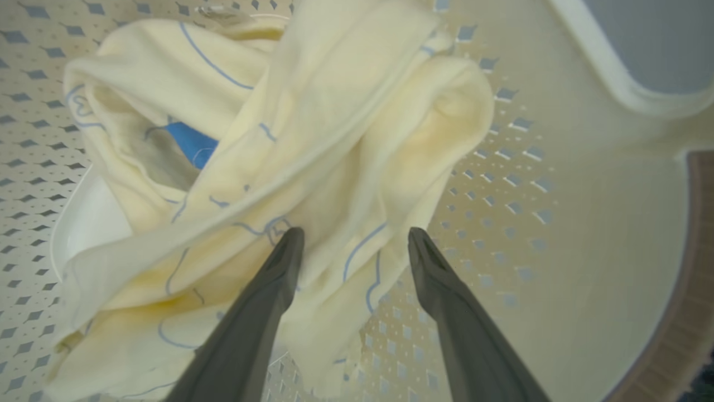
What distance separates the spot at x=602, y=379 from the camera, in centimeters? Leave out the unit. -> 25.8
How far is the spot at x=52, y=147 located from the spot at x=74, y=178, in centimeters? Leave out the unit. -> 2.8
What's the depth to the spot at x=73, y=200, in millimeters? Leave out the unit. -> 143
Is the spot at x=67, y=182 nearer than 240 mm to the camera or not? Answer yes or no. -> yes
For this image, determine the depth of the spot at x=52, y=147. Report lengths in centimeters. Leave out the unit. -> 11.2
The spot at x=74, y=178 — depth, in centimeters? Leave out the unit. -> 13.4
